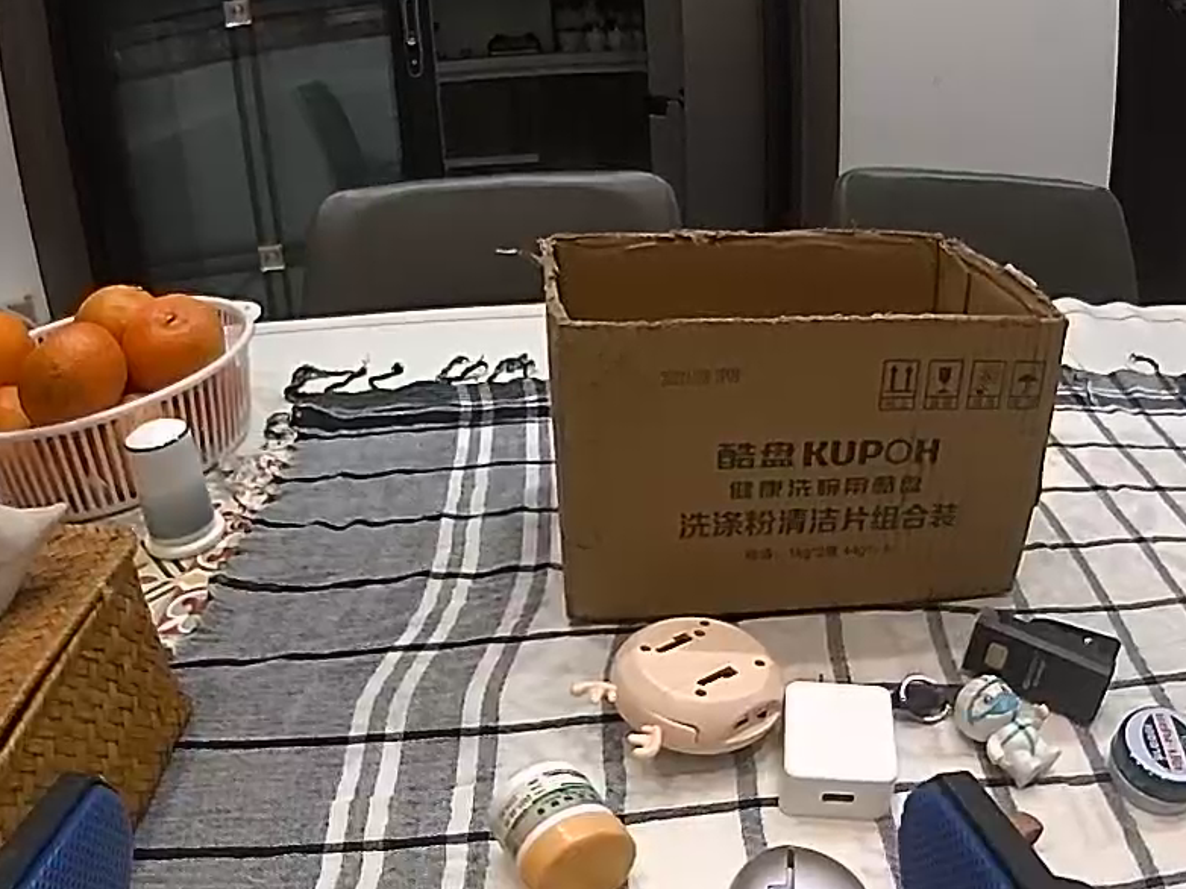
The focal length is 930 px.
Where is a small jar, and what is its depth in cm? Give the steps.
Location: (571, 850)
Endpoints: (513, 862), (609, 808)
Size in pixels = √((609 - 513)² + (862 - 808)²) = 110 px
Real size ≈ 3.7 cm
Distance from the camera = focal length × real size / size in pixels = 930 × 3.7 / 110 = 31.3 cm
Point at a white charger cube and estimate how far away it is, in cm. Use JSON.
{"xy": [840, 727], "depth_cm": 34.2}
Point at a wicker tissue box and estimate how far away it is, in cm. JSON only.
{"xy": [65, 686], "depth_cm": 30.3}
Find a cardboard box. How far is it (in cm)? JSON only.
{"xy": [790, 419], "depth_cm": 37.7}
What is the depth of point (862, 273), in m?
0.48
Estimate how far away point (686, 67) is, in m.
1.68
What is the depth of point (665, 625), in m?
0.39
